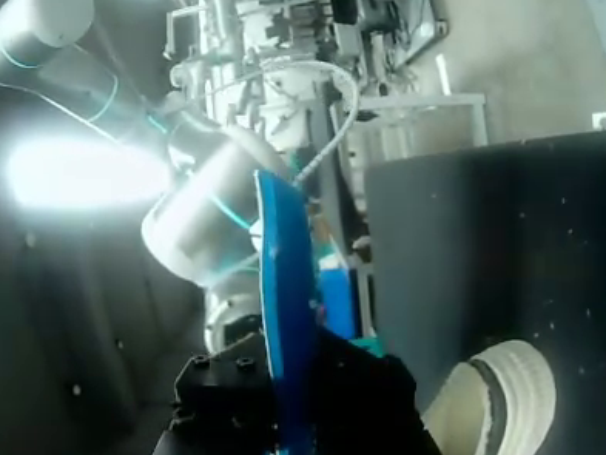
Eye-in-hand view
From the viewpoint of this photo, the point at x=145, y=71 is 373 centimeters away.
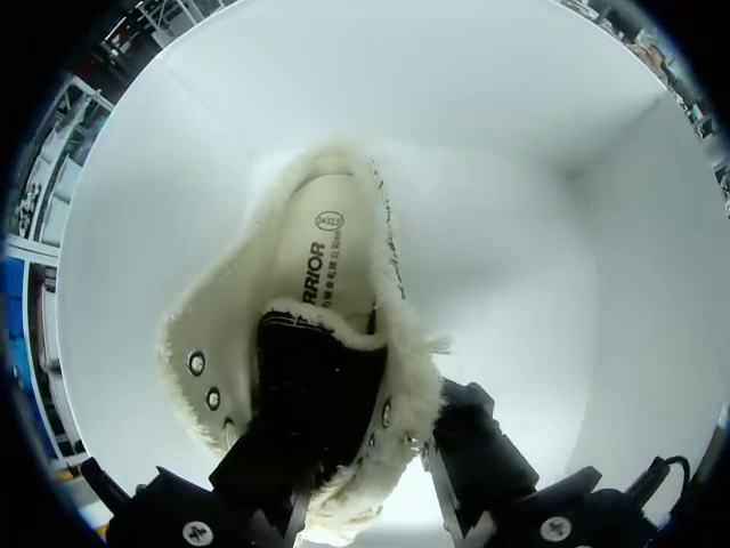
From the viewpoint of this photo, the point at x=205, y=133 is 11 centimeters away.
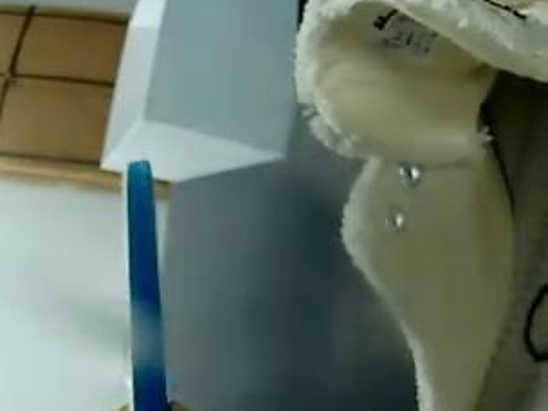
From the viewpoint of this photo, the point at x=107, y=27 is 142 centimeters away.
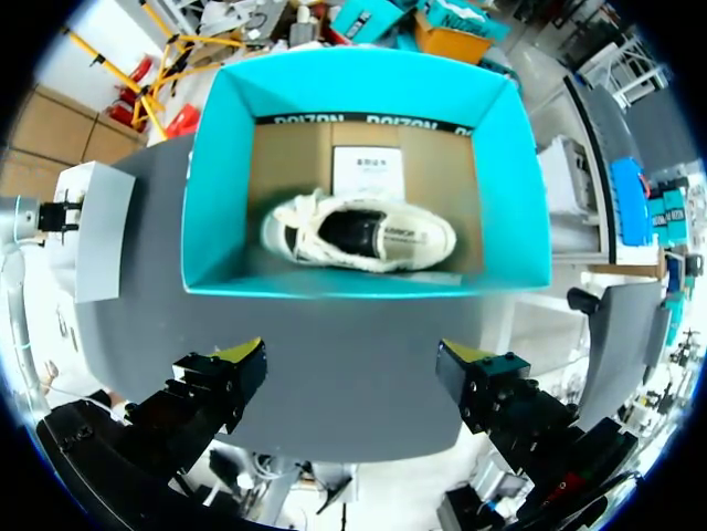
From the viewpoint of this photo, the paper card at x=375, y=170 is 34 centimeters away.
